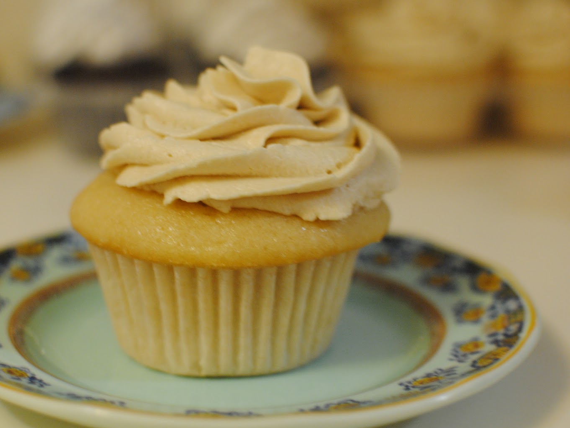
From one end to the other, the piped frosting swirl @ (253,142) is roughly 0.073 m.
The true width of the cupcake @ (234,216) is 0.085 m.
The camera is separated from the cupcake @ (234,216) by 0.226 m.
